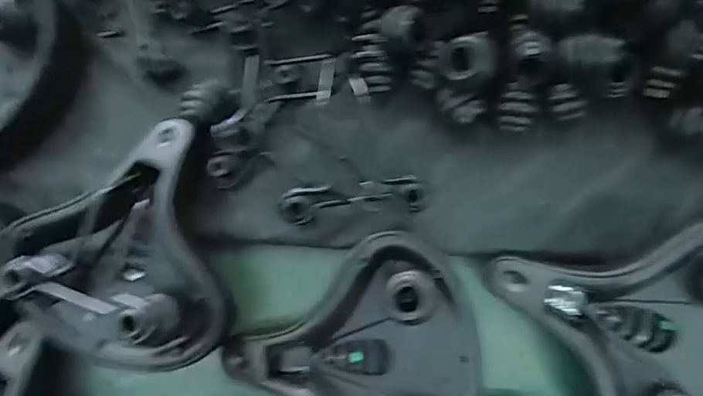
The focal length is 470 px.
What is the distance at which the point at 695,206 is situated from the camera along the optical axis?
0.489m

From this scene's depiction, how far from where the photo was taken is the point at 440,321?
18.46 inches

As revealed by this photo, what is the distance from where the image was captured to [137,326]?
1.371ft

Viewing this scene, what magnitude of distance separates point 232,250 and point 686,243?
44.7 cm

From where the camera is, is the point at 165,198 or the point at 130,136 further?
the point at 130,136

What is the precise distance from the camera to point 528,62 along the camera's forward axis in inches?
18.12

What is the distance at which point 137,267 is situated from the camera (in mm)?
506

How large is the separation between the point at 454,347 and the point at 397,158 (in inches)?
7.95

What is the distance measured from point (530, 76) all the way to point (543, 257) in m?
0.187

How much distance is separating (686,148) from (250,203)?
1.535 ft

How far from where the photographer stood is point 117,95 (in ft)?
1.904

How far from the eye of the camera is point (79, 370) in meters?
0.524

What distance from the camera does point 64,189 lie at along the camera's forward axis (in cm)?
56.0

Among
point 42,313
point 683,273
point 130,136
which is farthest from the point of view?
point 130,136

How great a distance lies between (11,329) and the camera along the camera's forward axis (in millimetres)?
509

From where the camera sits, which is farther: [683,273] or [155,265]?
[155,265]

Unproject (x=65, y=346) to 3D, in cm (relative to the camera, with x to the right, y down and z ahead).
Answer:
(-30.9, 16.0, 51.0)

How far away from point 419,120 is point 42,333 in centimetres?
46.5

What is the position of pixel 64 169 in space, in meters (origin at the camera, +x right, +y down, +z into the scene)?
(-0.341, -0.033, 0.561)

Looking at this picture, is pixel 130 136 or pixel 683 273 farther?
pixel 130 136

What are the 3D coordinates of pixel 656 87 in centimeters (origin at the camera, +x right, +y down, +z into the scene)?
(31.0, -11.3, 48.1)

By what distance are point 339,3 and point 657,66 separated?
33.0cm

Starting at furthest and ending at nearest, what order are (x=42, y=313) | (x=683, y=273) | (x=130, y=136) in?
(x=130, y=136) > (x=42, y=313) > (x=683, y=273)
